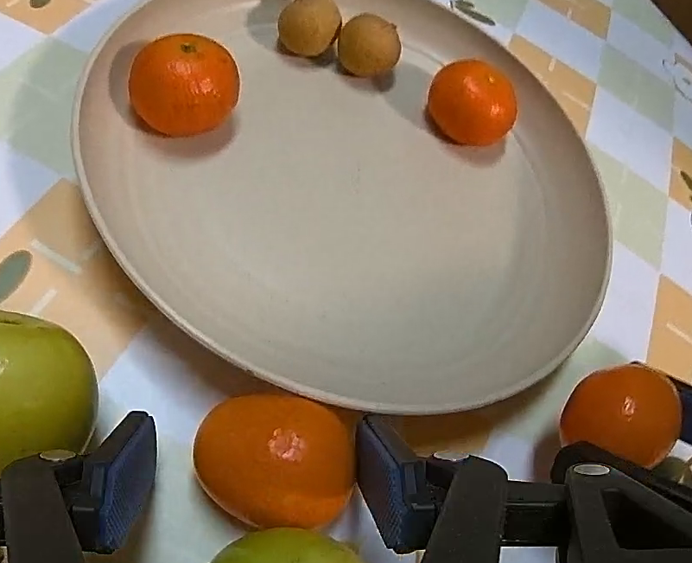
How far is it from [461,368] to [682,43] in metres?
0.368

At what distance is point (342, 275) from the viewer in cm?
21.2

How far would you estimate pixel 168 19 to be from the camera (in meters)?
0.224

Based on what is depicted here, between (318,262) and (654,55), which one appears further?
(654,55)

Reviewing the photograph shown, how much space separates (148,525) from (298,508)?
4.3cm

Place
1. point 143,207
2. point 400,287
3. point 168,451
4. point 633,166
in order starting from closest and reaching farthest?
point 168,451 < point 143,207 < point 400,287 < point 633,166

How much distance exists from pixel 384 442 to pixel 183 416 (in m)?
0.071

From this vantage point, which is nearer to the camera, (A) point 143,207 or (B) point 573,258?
(A) point 143,207

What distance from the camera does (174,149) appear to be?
0.213 meters

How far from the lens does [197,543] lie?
0.160 metres

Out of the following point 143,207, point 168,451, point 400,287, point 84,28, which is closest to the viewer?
point 168,451

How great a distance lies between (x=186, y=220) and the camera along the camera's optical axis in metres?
0.201

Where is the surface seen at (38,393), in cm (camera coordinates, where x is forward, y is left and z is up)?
(12.9, 6.6, -2.5)

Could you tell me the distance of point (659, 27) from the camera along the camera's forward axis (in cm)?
41.1

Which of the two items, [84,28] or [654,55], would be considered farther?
[654,55]

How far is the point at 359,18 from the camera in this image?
247mm

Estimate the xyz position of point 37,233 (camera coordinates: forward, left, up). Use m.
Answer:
(0.187, 0.096, 0.015)

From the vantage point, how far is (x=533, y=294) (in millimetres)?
225

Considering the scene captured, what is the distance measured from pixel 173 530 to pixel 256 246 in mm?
92

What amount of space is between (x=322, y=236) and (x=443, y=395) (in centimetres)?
6.9

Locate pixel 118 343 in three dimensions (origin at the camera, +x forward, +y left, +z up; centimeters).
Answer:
(17.9, 6.6, -1.8)

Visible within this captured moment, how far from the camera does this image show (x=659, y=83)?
1.189 ft

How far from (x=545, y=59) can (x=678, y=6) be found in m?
0.504
